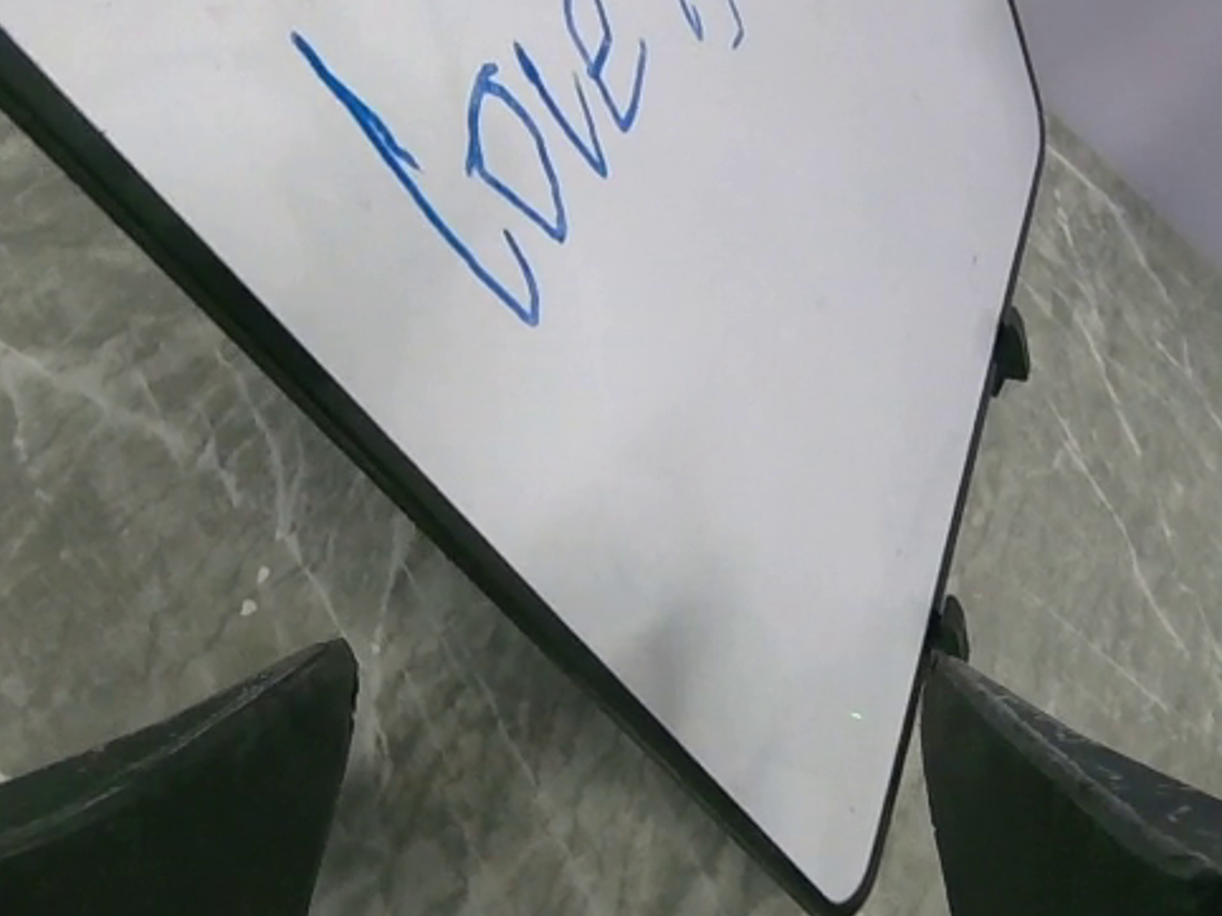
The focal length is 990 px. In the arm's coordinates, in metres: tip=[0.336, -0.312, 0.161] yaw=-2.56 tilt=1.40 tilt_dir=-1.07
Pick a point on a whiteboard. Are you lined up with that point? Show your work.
Whiteboard: pixel (626, 241)
Going straight down, the gripper lands at: (438, 860)
Gap right in the picture ≈ -0.001 m
Gap up in the picture ≈ 0.102 m
Picture right, in the arm's axes = (cos(yaw), sin(yaw)) = (cos(-2.56), sin(-2.56)) = (-0.836, -0.549)
Picture up, in the arm's axes = (-sin(yaw), cos(yaw)) = (0.549, -0.836)
Move = gap right · picture right + gap up · picture up = -0.001 · (-0.836, -0.549) + 0.102 · (0.549, -0.836) = (0.057, -0.085) m
Goal = tip + move = (0.336, -0.312) + (0.057, -0.085) = (0.393, -0.397) m
Distance to move = √(0.057² + (-0.085)²) = 0.102 m
Lined up (within 0.02 m)? 0.102 ≥ 0.02, so no
